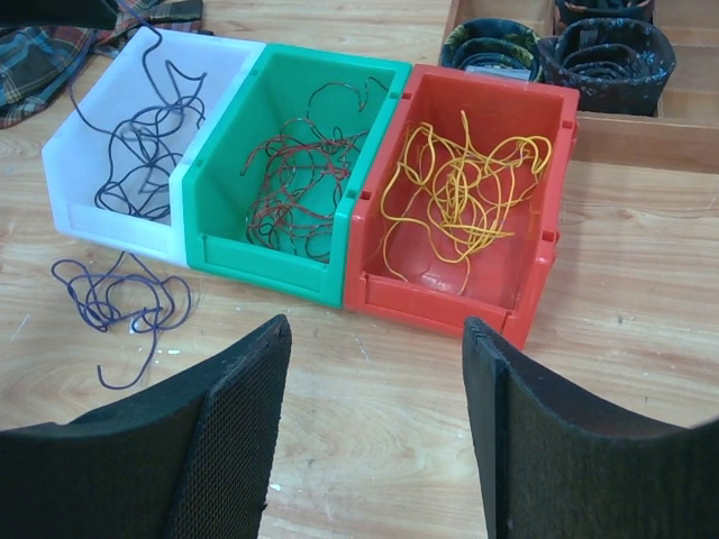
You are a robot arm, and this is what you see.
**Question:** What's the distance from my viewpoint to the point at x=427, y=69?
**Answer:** That's 347 mm.

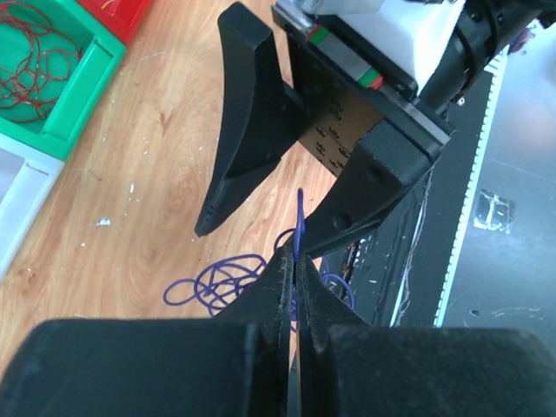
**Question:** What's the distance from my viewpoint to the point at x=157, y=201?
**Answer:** That's 385 mm.

